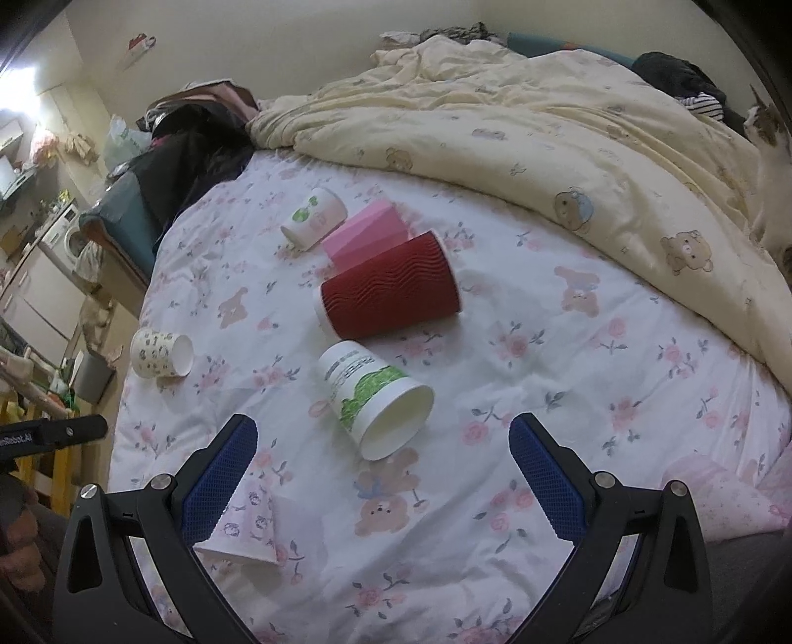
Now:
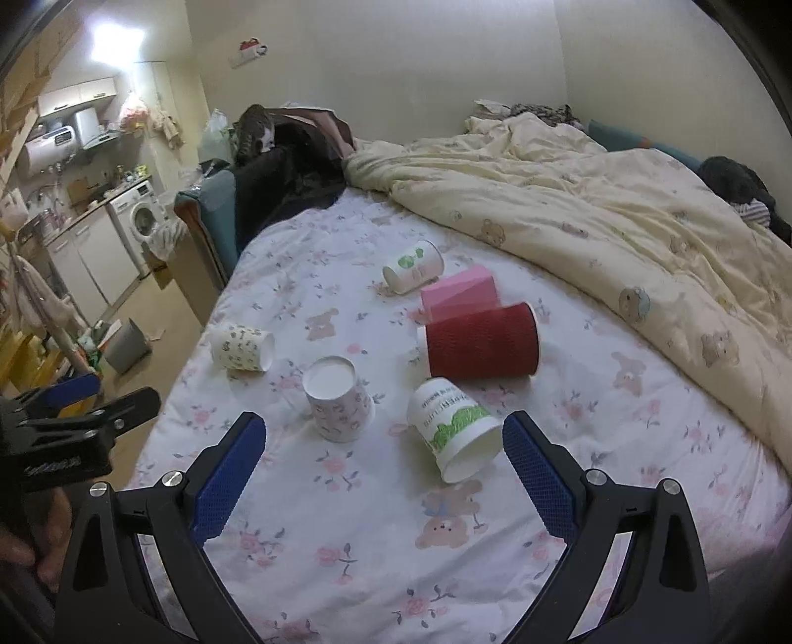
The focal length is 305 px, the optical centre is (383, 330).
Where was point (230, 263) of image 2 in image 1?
[148, 266]
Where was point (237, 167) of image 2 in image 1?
[140, 166]
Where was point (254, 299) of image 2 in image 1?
[171, 297]
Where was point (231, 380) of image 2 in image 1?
[161, 391]
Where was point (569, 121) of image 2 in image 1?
[484, 37]
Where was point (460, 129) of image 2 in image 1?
[368, 65]
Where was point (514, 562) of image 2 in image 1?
[468, 538]
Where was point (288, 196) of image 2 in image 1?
[199, 177]
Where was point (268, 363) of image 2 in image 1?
[189, 364]
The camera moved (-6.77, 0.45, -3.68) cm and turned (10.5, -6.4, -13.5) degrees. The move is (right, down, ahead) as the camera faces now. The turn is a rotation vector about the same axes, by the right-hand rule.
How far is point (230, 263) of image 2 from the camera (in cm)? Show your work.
Same point in image 1: (148, 266)
Lens distortion: too large to triangulate
Estimated depth ≈ 61.5 cm
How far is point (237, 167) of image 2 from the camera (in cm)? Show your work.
Same point in image 1: (140, 166)
Lens distortion: too large to triangulate
Estimated depth ≈ 64.6 cm
